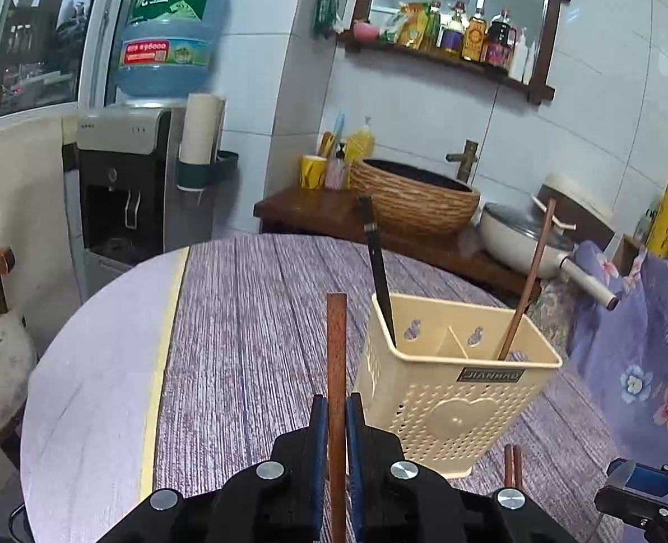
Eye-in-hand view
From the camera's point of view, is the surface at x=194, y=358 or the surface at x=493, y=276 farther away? The surface at x=493, y=276.
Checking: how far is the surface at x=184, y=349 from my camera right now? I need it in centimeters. 36.3cm.
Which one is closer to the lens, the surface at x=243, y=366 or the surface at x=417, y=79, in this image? The surface at x=243, y=366.
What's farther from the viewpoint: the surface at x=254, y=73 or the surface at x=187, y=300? The surface at x=254, y=73.
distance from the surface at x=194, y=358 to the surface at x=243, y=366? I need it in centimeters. 5.8cm.
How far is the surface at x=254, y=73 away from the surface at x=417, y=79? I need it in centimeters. 58.3cm.
